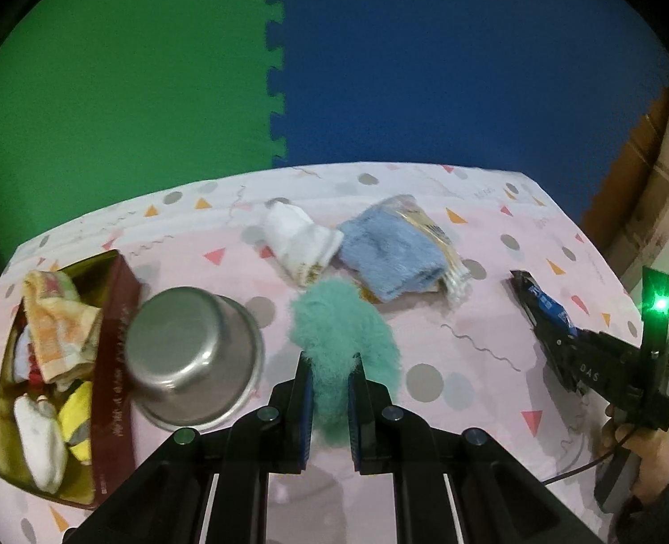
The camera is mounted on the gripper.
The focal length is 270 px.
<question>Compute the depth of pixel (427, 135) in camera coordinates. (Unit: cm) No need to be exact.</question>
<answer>42 cm</answer>
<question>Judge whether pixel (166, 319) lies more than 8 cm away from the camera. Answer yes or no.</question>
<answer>yes</answer>
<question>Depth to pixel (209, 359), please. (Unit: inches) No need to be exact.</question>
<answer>6 in</answer>
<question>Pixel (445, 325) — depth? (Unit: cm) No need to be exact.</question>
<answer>23 cm</answer>
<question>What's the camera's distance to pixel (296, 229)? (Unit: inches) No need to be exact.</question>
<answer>10 in</answer>
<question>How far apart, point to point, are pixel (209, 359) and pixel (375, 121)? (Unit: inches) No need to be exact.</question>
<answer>16 in</answer>
